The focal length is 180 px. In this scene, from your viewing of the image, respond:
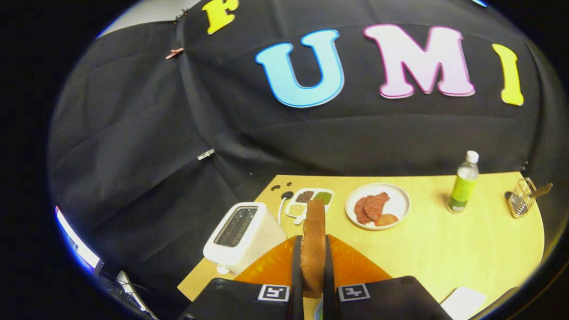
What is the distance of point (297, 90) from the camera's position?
647mm

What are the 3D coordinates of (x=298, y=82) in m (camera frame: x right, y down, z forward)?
(0.042, -0.332, 0.626)

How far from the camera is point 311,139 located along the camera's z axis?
2.469 ft

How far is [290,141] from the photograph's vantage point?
816 mm

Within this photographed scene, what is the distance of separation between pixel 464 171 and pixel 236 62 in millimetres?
948

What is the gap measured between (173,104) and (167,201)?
0.596 metres

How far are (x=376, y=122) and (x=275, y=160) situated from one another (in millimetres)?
547

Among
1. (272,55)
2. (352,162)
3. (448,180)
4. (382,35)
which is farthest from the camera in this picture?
(352,162)

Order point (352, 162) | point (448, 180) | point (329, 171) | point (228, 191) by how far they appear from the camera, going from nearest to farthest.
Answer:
1. point (448, 180)
2. point (352, 162)
3. point (329, 171)
4. point (228, 191)

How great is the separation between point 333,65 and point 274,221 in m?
0.589

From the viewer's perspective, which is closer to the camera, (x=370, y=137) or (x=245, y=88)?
(x=370, y=137)

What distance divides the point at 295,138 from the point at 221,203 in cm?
64.9

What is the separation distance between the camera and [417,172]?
0.578 metres

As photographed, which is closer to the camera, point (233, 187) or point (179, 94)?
point (179, 94)

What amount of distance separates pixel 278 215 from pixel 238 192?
55.9 centimetres

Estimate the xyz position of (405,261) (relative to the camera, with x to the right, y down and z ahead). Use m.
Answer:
(0.278, 0.283, 0.300)

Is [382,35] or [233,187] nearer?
[382,35]

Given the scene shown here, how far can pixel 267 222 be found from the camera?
430 millimetres

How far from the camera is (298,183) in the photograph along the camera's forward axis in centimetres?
79.5

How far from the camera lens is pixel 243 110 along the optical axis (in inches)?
33.16

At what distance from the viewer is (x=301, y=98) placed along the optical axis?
2.167 feet

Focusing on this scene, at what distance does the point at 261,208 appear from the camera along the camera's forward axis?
0.444m

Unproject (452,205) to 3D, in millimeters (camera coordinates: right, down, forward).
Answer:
(473, 148, 339)
